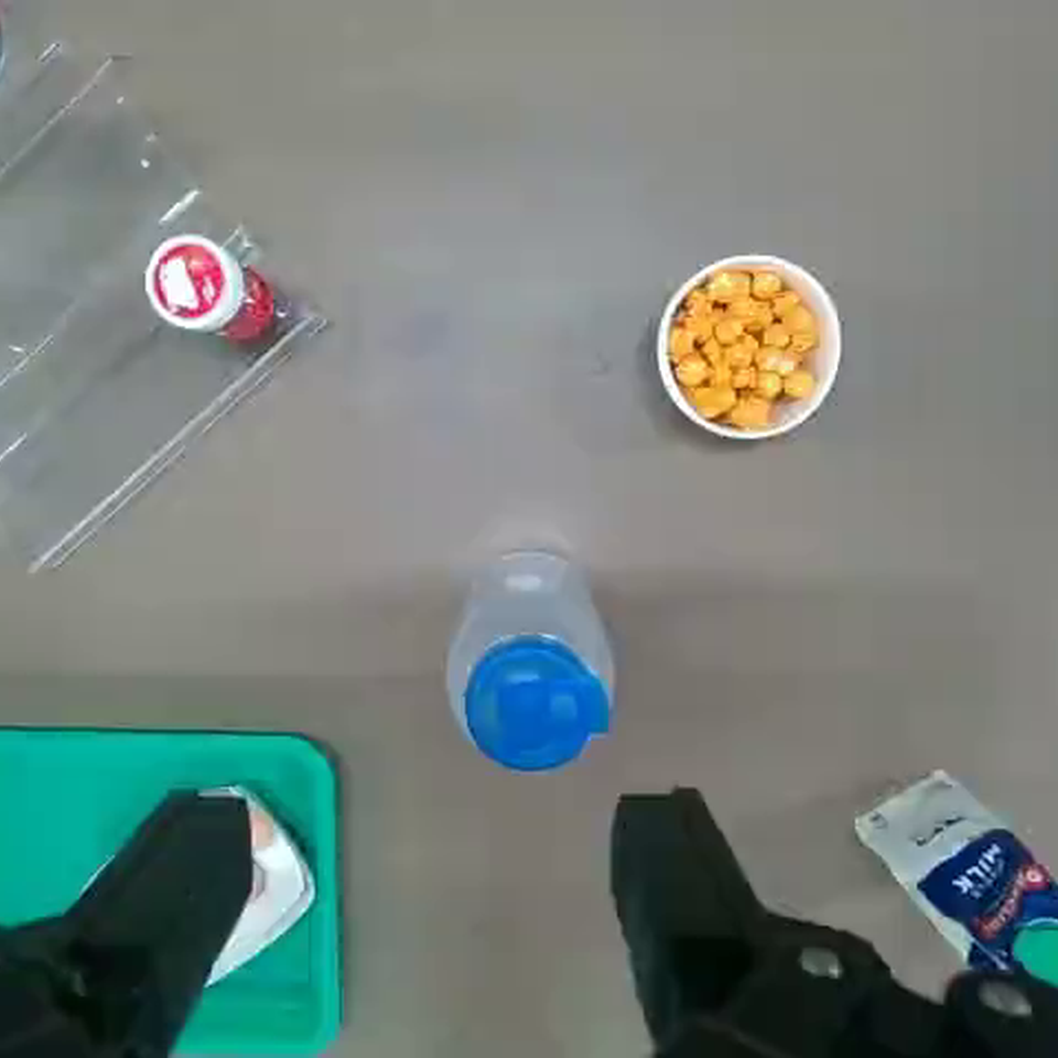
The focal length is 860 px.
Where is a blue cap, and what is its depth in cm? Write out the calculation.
Pixel: (536, 704)
Opposite edges: (482, 656), (579, 753)
Size in pixels = sqrt((579 - 482)^2 + (753 - 656)^2) = 137 px
Actual size ≈ 6.4 cm
Distance = focal length * actual size / size in pixels = 860 * 6.4 / 137 = 40.2 cm
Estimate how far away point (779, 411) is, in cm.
56.6
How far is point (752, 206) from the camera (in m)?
0.597
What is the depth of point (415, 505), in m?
0.636
